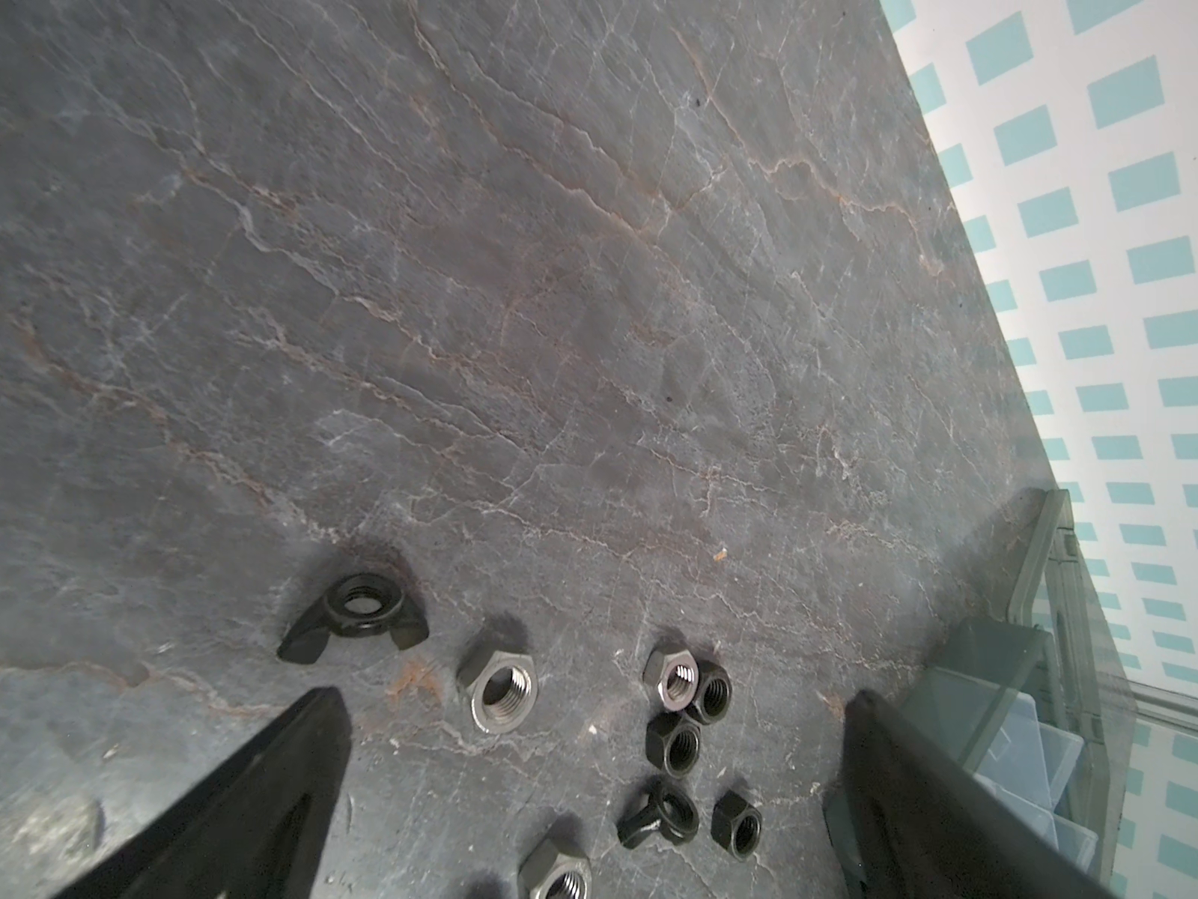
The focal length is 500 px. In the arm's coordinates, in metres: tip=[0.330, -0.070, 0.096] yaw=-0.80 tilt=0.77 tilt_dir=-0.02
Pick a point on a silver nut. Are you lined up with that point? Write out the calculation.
Silver nut: at (502, 688)
Where the gripper would land, going straight down: (444, 613)
Offset right in the picture: about 0.019 m
Offset up in the picture: about -0.027 m
Picture right, in the arm's axes = (cos(yaw), sin(yaw)) = (cos(-0.80), sin(-0.80)) = (0.697, -0.717)
Picture up, in the arm's axes = (-sin(yaw), cos(yaw)) = (0.717, 0.697)
Move = offset right * picture right + offset up * picture up = 0.019 * (0.697, -0.717) + (-0.027) * (0.717, 0.697) = (-0.006, -0.032) m
New position = tip + move = (0.330, -0.070) + (-0.006, -0.032) = (0.324, -0.102) m
Distance to move = sqrt((-0.006)^2 + (-0.032)^2) = 0.033 m
Lined up (within 0.02 m)? 0.033 >= 0.02, so no
